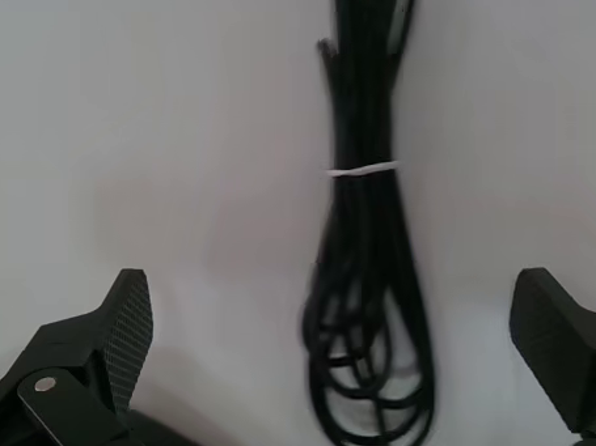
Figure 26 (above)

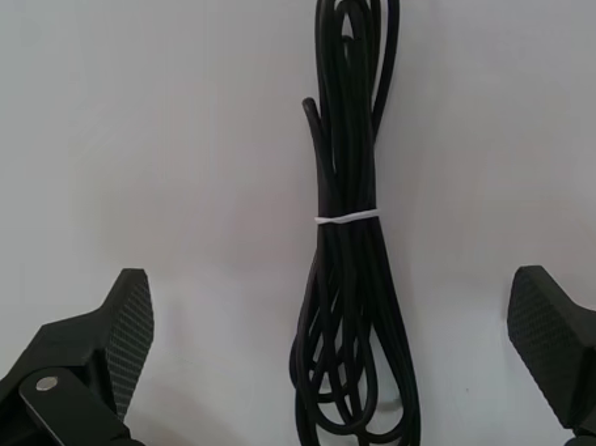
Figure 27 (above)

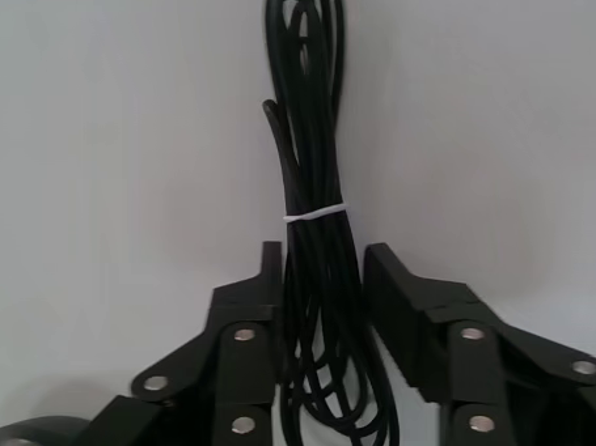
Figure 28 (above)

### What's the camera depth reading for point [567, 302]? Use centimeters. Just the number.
16.3

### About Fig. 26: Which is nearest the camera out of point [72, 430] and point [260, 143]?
point [72, 430]

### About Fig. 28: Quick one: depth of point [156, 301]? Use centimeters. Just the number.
19.1

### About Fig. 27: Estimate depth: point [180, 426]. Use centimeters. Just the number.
19.3

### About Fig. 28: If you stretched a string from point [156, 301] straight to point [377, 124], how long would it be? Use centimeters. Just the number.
9.2

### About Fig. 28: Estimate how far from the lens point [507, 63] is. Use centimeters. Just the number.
16.0

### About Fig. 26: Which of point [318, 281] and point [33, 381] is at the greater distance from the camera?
point [318, 281]

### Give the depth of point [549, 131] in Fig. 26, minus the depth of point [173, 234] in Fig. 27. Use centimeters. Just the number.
-3.0

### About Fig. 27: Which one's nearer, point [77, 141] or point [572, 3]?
point [572, 3]

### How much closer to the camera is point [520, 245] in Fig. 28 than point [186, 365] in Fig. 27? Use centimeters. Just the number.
2.6

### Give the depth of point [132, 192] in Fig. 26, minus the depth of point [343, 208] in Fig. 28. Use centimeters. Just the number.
2.5

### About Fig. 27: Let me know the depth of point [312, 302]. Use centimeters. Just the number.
16.8

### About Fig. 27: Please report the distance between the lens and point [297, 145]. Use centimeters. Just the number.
17.4

